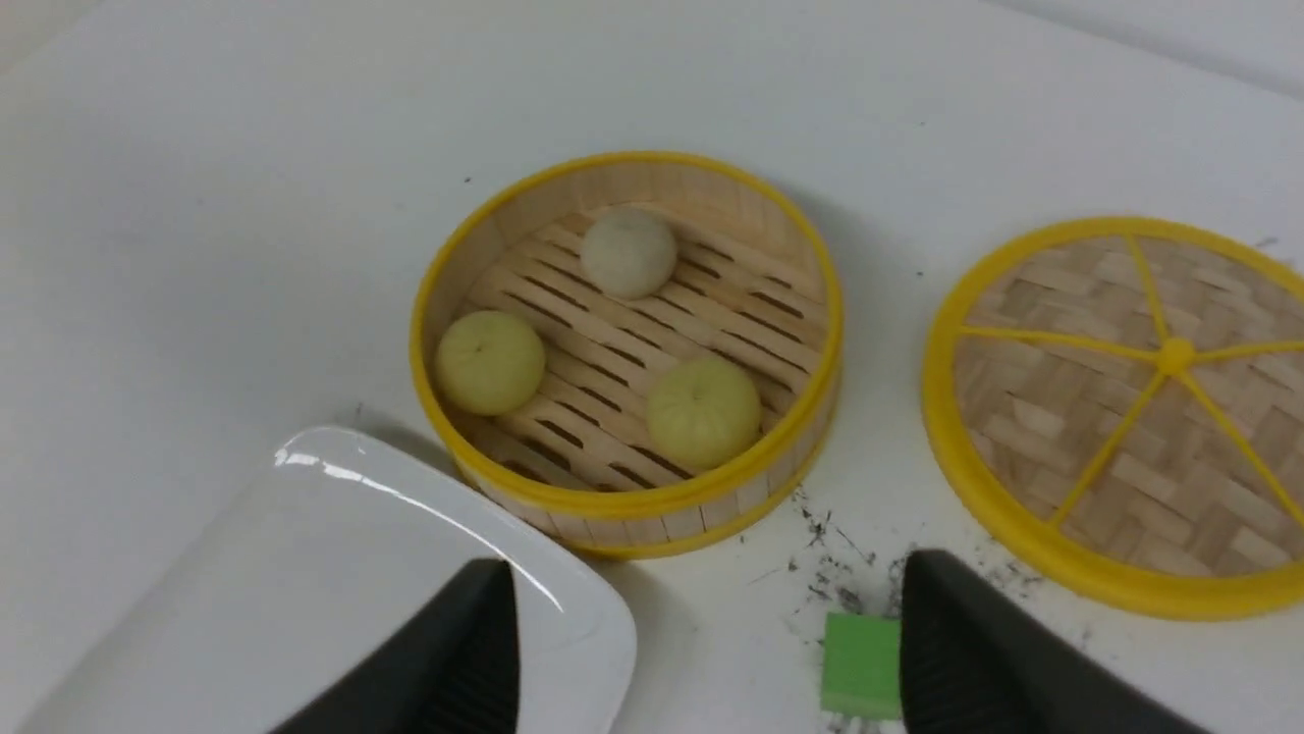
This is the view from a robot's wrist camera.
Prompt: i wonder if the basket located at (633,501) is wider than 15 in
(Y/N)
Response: N.

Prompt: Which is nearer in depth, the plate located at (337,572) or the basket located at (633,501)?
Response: basket

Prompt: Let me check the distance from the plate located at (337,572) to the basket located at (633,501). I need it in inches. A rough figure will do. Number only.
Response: 7

